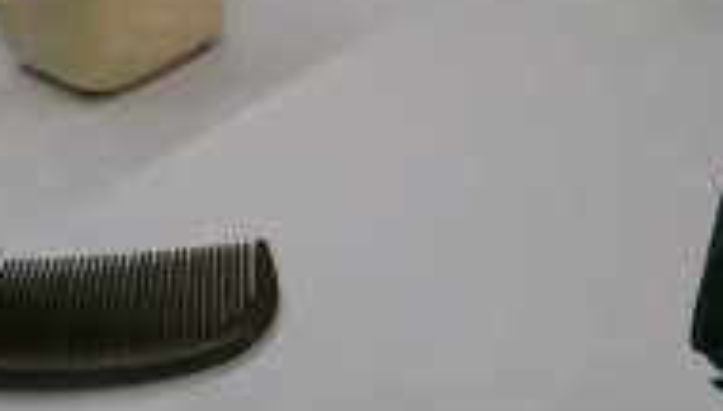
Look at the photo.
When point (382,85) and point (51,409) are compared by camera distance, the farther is point (382,85).
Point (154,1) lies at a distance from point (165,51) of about 0.023 m.
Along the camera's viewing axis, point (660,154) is 0.284 m out.
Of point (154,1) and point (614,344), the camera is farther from point (154,1).
